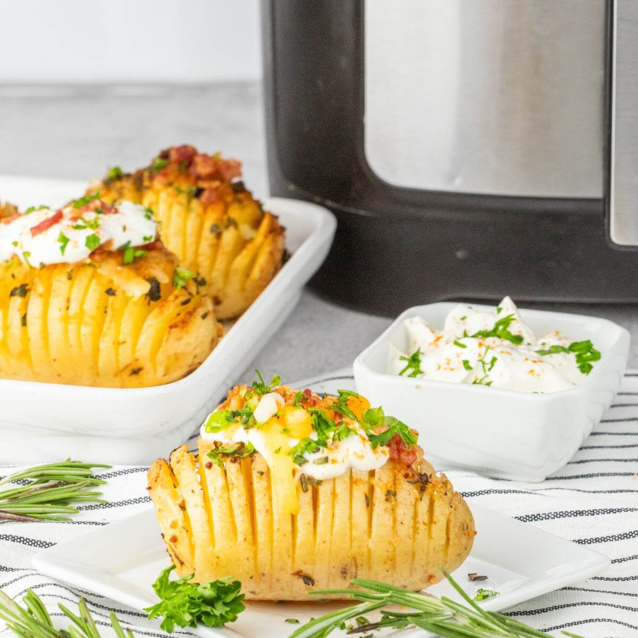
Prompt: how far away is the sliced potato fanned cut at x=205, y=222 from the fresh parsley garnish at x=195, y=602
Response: Approximately 27.3 cm

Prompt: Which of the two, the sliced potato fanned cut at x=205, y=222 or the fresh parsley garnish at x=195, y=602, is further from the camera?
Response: The sliced potato fanned cut

